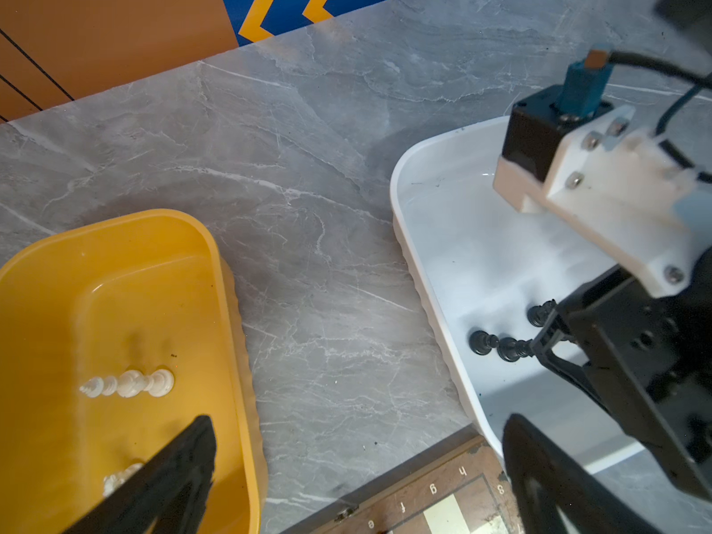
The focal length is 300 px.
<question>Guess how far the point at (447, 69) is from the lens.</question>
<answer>355 mm</answer>
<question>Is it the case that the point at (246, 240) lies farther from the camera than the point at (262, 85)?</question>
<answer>nope</answer>
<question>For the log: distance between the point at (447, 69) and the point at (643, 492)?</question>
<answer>425 mm</answer>
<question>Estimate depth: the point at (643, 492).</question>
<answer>240 mm</answer>
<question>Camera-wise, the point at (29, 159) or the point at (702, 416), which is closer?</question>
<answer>the point at (702, 416)</answer>
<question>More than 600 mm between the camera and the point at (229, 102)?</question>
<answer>nope</answer>
